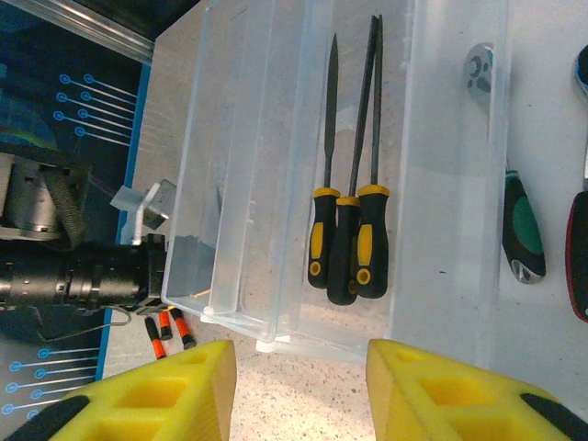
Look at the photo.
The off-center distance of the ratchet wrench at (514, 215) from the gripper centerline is 12.3 centimeters right.
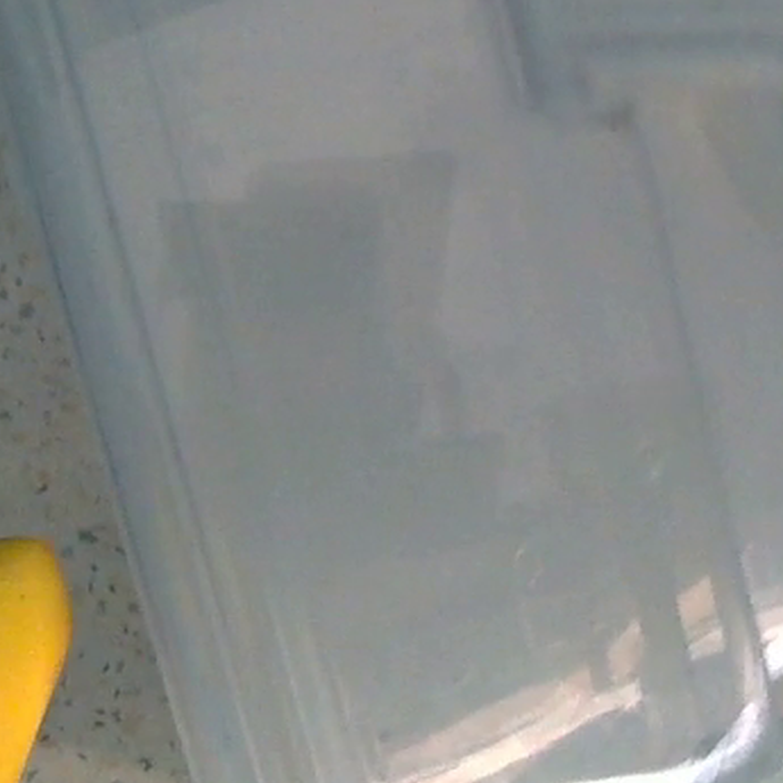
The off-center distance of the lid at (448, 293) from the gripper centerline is 1.5 centimeters left.
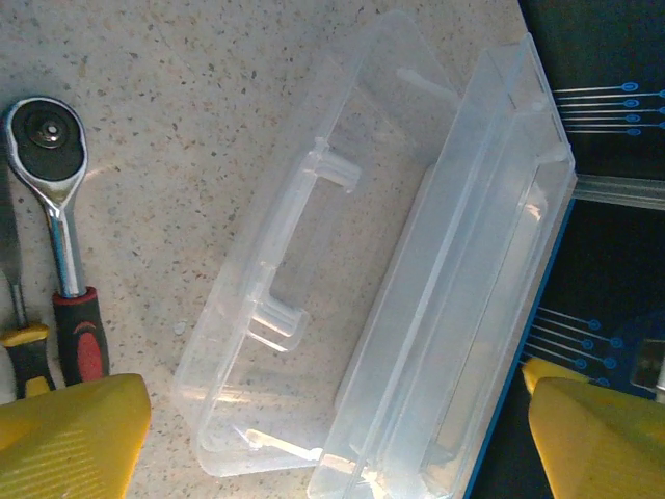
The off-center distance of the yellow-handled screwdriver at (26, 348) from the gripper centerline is 13.4 centimeters left.
